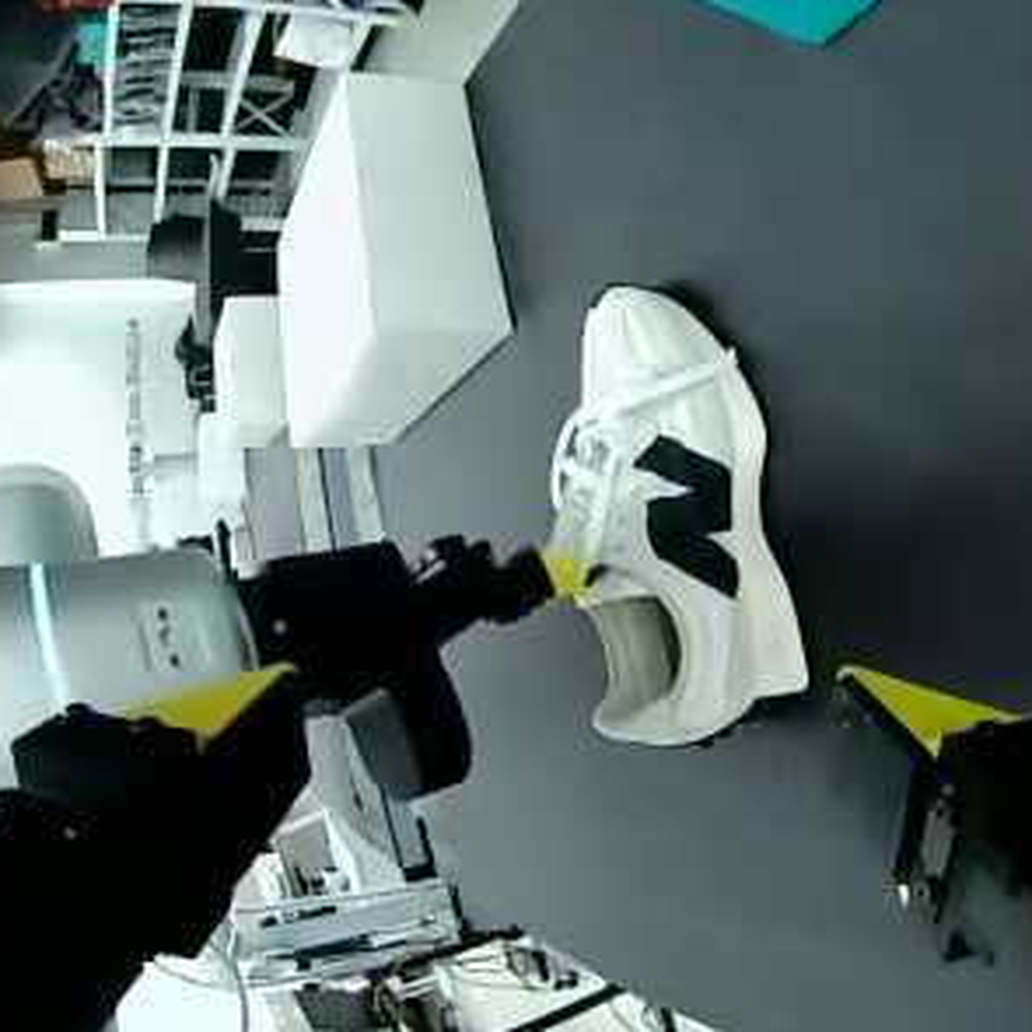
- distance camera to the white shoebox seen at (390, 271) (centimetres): 63.4
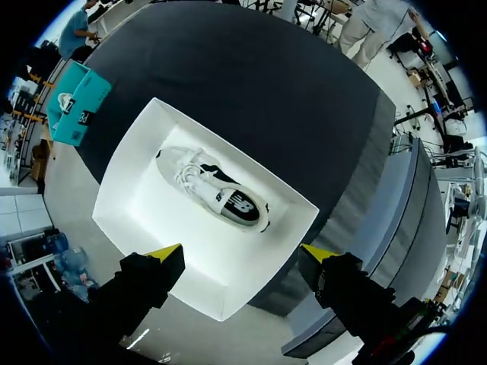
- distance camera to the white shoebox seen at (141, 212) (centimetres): 38.2
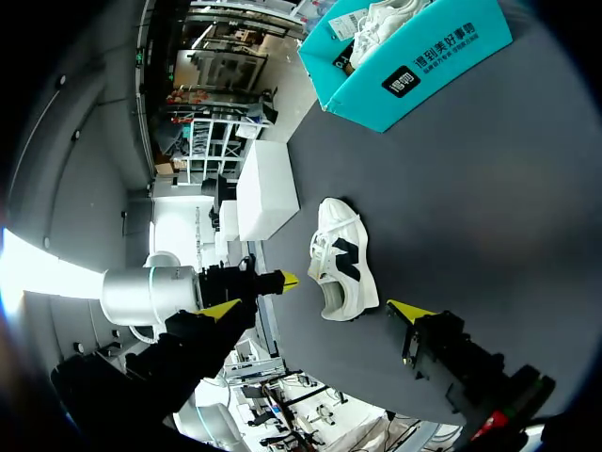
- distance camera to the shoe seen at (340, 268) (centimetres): 39.5
